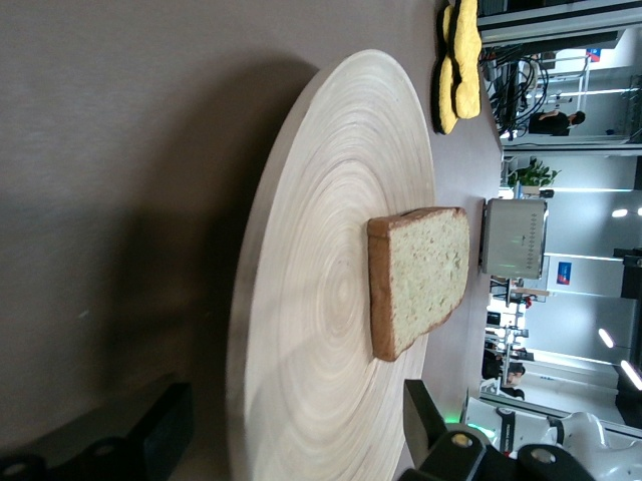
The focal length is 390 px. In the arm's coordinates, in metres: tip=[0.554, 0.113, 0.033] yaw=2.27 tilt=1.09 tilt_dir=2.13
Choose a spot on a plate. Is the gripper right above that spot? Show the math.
Plate: pixel (321, 199)
Going straight down, the gripper lands at: (269, 382)
Offset right in the image ~ 0.066 m
Offset up in the image ~ 0.074 m
Image right, in the arm's axes = (cos(yaw), sin(yaw)) = (cos(2.27), sin(2.27)) = (-0.644, 0.765)
Image up, in the arm's axes = (-sin(yaw), cos(yaw)) = (-0.765, -0.644)
Move = offset right * image right + offset up * image up = 0.066 * (-0.644, 0.765) + 0.074 * (-0.765, -0.644) = (-0.099, 0.003) m
Goal = tip + move = (0.554, 0.113) + (-0.099, 0.003) = (0.455, 0.116) m
Length of the move = sqrt((-0.099)**2 + 0.003**2) = 0.099 m
Lined up (within 0.02 m)? 0.099 >= 0.02, so no
